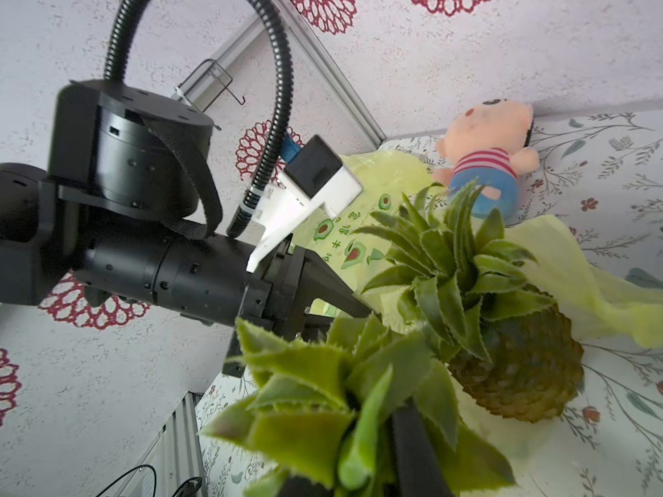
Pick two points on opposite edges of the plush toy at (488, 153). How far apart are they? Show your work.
Physical size ≈ 12.5 cm
Opposite edges: (446, 133), (528, 172)
Size in pixels = √((528 − 446)² + (172 − 133)²) = 91 px
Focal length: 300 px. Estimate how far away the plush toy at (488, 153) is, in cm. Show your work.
Depth = focal length × physical size / size in pixels = 300 × 12.5 / 91 = 41.2 cm
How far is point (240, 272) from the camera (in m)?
0.196
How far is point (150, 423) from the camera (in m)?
0.640
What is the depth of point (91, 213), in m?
0.179
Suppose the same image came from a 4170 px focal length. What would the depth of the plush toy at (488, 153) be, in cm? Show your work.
Depth = focal length × physical size / size in pixels = 4170 × 12.5 / 91 = 572.8 cm
